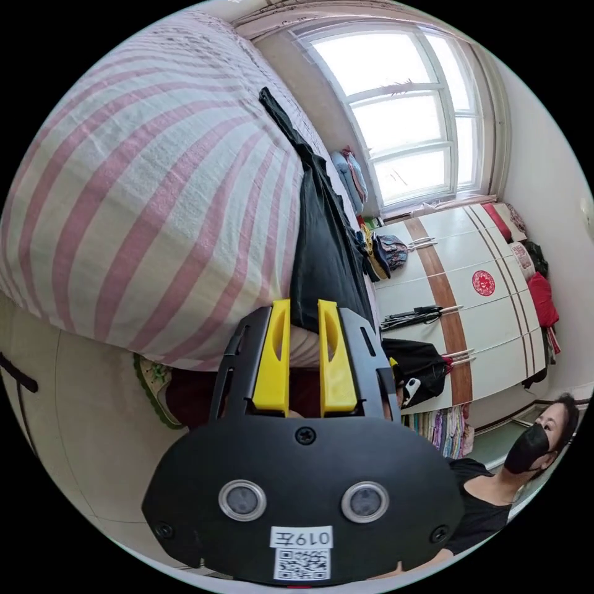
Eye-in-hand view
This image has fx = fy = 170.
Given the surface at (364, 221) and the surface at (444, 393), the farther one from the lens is the surface at (364, 221).
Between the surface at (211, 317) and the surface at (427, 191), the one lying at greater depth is the surface at (427, 191).
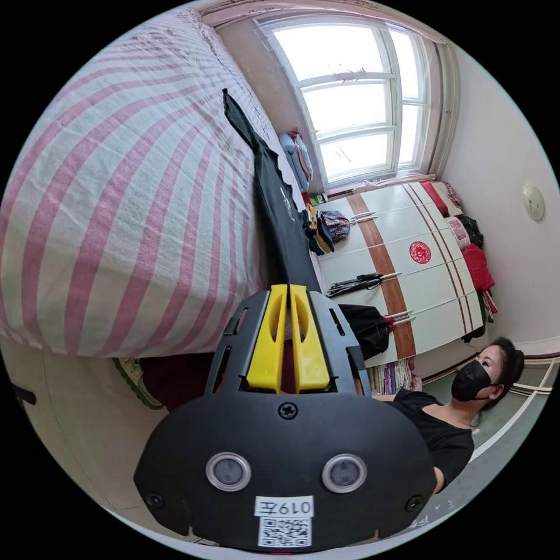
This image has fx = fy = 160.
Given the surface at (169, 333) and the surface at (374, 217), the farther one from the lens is the surface at (374, 217).
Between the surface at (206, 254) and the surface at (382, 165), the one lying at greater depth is the surface at (382, 165).
